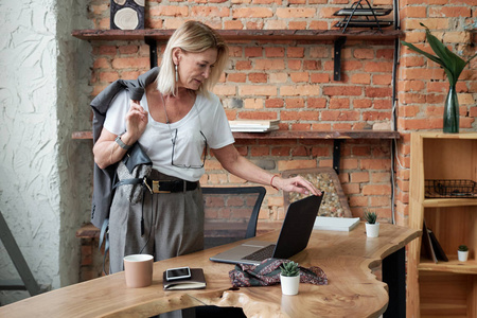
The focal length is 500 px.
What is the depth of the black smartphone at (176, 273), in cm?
153.7
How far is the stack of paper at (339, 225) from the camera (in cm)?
233.0
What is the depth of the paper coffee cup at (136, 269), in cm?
147.5
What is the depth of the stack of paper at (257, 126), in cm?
297.1
